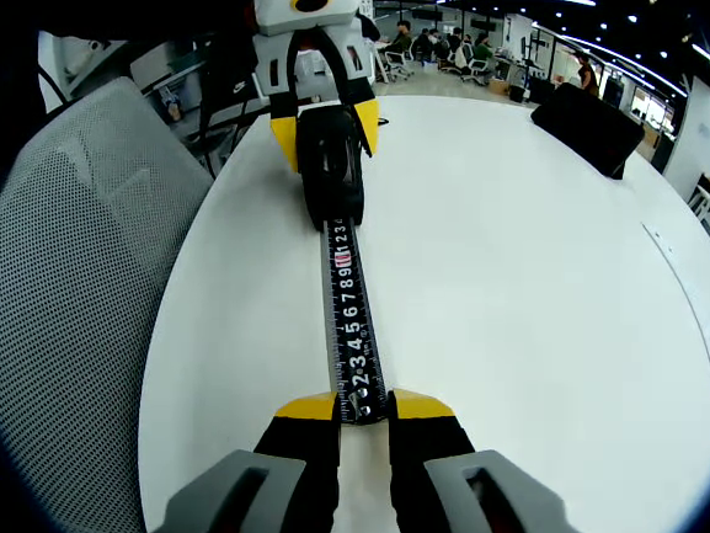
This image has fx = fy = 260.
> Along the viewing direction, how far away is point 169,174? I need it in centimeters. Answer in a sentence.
The distance from the camera to point 169,174 is 22.7 cm.
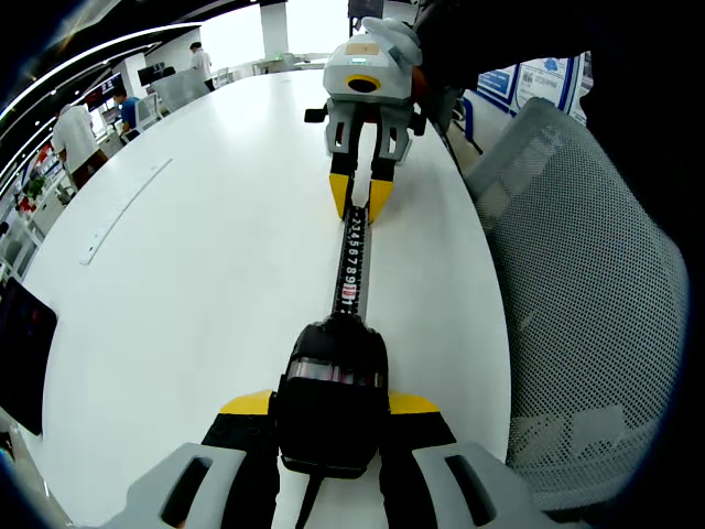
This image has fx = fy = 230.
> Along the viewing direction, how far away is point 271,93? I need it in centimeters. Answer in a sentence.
The distance from the camera to point 271,93 is 64.9 cm.
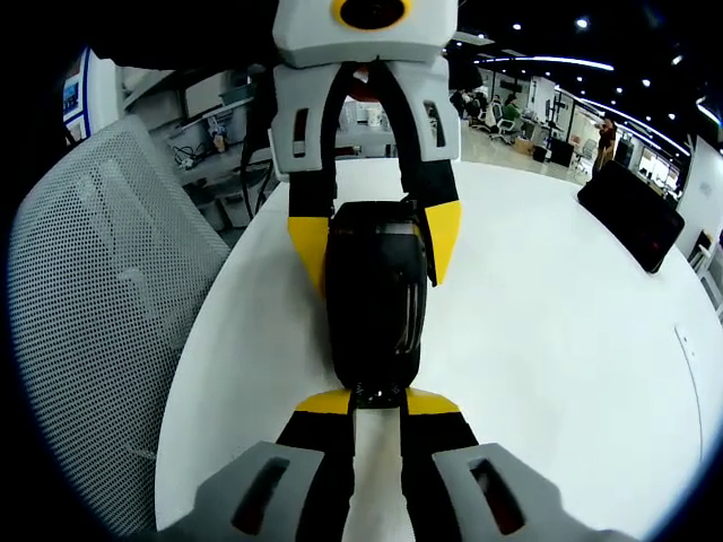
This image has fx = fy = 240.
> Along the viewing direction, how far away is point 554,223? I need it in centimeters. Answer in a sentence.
The distance from the camera to point 554,223 is 26.5 cm.
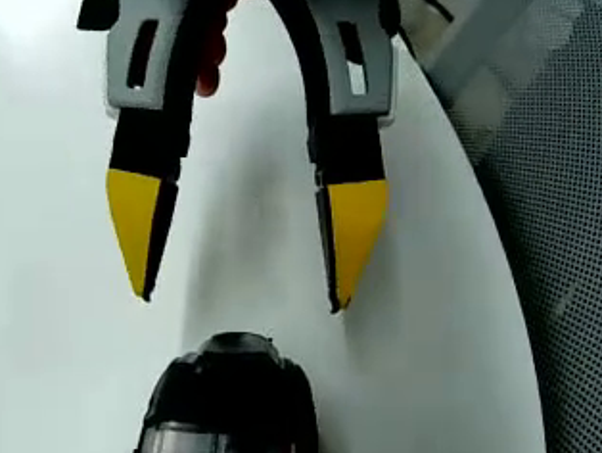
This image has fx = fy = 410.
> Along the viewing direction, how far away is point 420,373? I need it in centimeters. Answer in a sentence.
The distance from the camera to point 420,373 is 17.9 cm.
